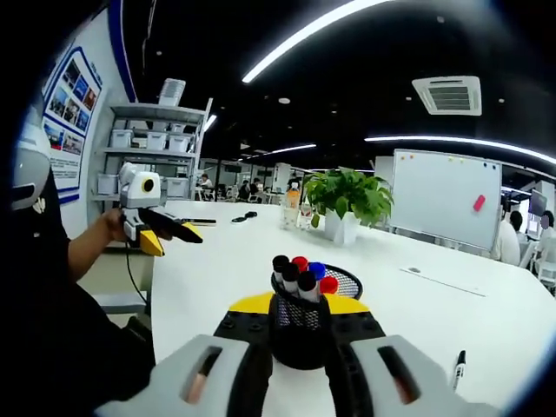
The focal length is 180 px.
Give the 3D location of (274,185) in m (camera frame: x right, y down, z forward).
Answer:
(-0.535, -0.867, 5.828)

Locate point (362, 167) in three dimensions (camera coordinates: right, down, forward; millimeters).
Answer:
(2163, -1382, 5189)

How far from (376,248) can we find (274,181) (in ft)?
17.322

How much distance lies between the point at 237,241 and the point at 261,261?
163 mm

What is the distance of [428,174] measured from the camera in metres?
1.019

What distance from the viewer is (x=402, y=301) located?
28.0 cm

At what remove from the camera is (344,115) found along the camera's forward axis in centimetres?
327.6

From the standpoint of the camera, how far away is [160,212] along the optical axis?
23.1 centimetres

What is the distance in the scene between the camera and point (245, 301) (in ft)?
0.298

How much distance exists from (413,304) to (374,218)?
454 mm

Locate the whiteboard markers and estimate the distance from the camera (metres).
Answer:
[300,271], 0.134 metres

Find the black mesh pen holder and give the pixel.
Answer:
(300, 321)

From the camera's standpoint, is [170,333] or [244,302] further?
[170,333]

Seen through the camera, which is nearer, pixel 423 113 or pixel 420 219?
pixel 420 219

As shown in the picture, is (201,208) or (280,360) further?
(201,208)

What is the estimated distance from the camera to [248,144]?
5501 mm

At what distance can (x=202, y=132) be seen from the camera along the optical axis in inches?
72.22

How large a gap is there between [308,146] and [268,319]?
5649mm

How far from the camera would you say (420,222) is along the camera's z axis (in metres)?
1.084
